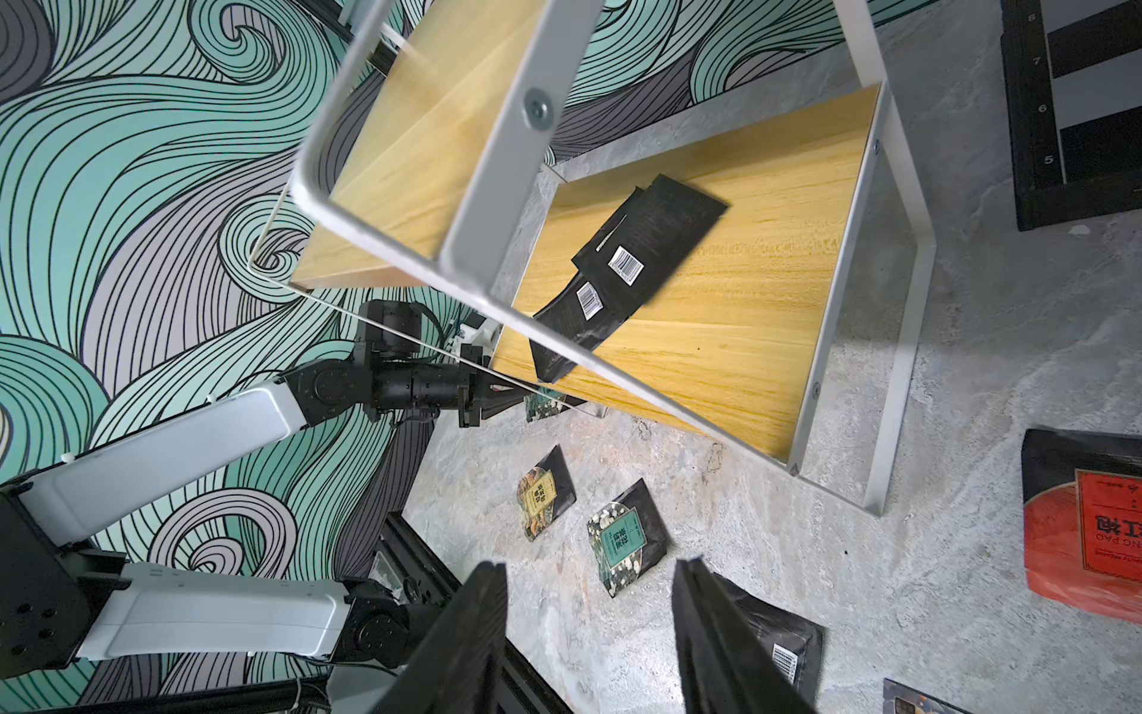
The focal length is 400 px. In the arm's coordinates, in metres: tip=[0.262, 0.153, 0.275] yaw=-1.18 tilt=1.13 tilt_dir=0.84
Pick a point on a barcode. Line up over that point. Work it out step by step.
Barcode: at (624, 263)
Going straight down, the gripper lands at: (854, 582)
Error right in the image: about -0.060 m
Error up in the image: about 0.189 m
Image right, in the arm's axes = (cos(yaw), sin(yaw)) = (cos(-1.18), sin(-1.18)) = (0.381, -0.925)
Image up, in the arm's axes = (-sin(yaw), cos(yaw)) = (0.925, 0.381)
Move = error right * image right + error up * image up = -0.060 * (0.381, -0.925) + 0.189 * (0.925, 0.381) = (0.152, 0.128) m
New position = tip + move = (0.262, 0.153) + (0.152, 0.128) = (0.414, 0.281) m
Distance to move = sqrt(0.152^2 + 0.128^2) = 0.199 m
Lined up before moving (within 0.02 m)? 0.199 >= 0.02, so no
